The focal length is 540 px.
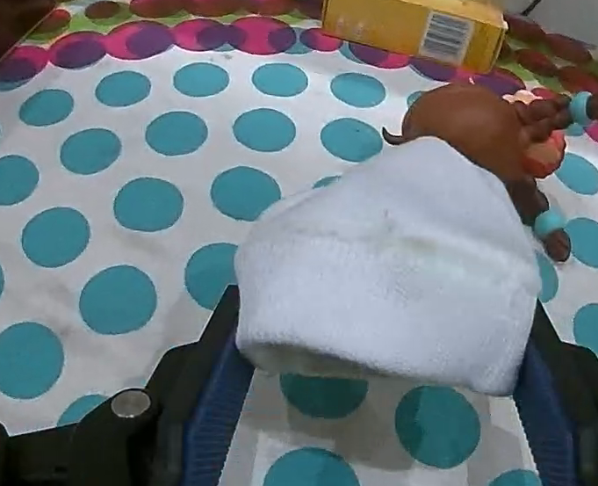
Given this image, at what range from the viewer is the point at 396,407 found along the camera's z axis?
14.3cm

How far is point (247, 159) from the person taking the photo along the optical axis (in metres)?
0.20

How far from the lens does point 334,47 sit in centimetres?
24.6

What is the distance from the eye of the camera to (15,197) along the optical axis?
174 millimetres

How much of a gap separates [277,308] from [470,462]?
0.254 feet

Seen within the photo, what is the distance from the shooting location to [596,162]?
21.2cm

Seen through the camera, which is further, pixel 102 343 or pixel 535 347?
pixel 102 343

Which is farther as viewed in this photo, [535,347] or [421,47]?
[421,47]

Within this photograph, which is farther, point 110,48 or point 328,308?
point 110,48

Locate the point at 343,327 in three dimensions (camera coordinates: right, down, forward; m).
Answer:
(0.007, 0.014, 0.092)

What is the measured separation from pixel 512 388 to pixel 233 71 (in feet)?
0.59

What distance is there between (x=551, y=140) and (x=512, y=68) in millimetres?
97

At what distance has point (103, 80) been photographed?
21.7 centimetres

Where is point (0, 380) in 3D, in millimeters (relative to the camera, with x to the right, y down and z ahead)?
(-86, 42, 135)

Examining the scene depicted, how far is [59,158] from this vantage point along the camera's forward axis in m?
0.19

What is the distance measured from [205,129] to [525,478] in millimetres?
163

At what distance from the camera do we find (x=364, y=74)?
9.23 inches

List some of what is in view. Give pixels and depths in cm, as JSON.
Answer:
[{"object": "brown figurine", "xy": [477, 126], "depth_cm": 16.0}, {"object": "rolled white sock", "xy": [389, 276], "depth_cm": 9.1}, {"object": "small yellow box", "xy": [415, 7], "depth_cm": 22.6}]
